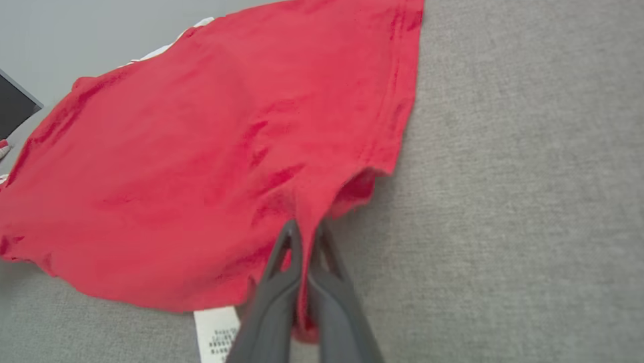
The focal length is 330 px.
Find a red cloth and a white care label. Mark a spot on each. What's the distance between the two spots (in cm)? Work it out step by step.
Red cloth: at (229, 138), depth ≈ 21.3 cm
White care label: at (217, 322), depth ≈ 15.4 cm
Difference in the image plane ≈ 10.0 cm
Depth difference = 21.3 − 15.4 = 5.9 cm
Total distance = √(difference in the image plane² + depth difference²) = √(10.0² + 5.9²) = 11.6 cm
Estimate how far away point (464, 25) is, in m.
0.199
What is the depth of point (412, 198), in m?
0.148
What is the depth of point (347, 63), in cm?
20.9
